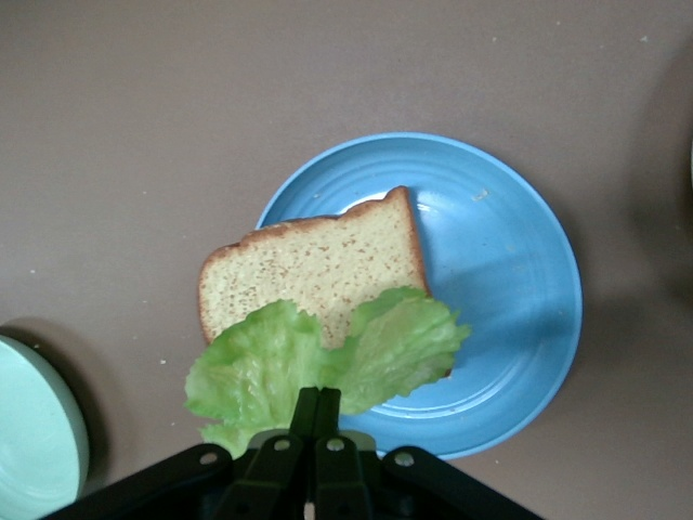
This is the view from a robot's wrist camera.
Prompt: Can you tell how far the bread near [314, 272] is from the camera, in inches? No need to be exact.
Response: 10

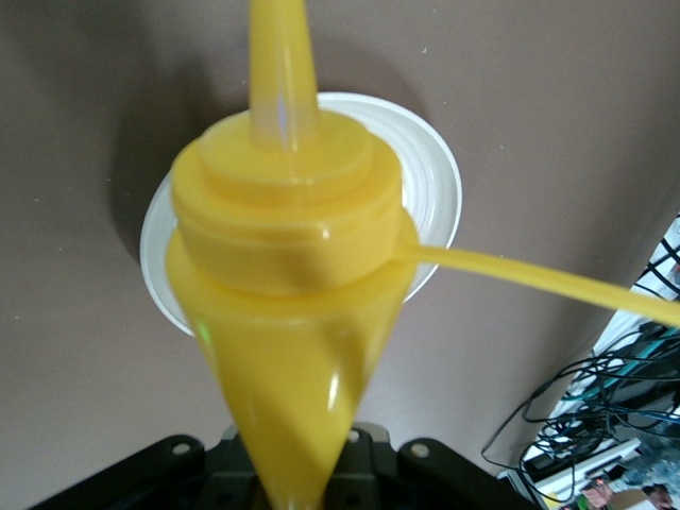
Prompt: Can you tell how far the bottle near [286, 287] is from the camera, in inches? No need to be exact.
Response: 6

